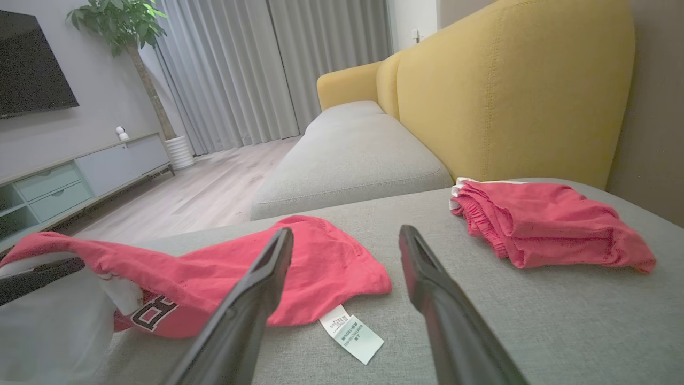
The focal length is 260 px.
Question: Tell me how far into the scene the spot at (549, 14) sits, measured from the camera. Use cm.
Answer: It's 44.6 cm away.

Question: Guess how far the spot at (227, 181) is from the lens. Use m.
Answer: I'd say 2.281 m.

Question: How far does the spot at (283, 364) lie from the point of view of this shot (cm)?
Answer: Roughly 21.9 cm from the viewpoint.

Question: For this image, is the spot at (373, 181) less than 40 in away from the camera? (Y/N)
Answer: Y

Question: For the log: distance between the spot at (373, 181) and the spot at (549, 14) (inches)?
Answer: approx 18.0 in

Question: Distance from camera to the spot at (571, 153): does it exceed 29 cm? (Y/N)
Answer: Y

